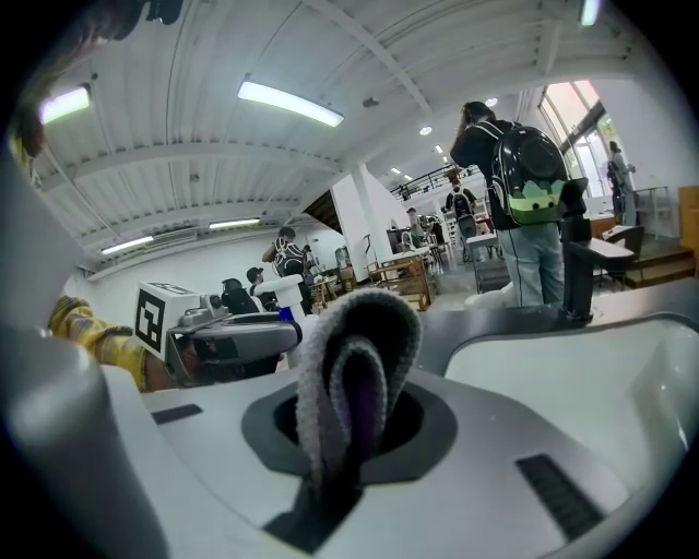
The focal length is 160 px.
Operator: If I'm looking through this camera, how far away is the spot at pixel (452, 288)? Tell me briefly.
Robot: It's 2.31 m away.
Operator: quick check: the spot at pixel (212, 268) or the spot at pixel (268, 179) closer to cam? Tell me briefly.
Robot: The spot at pixel (268, 179), it seems.
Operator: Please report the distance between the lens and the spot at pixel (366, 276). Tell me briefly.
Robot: 3.72 m from the camera.
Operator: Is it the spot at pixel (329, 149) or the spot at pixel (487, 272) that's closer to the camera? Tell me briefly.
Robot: Pretty sure it's the spot at pixel (487, 272).
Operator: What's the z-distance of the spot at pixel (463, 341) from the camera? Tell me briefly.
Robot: I'd estimate 0.22 m.
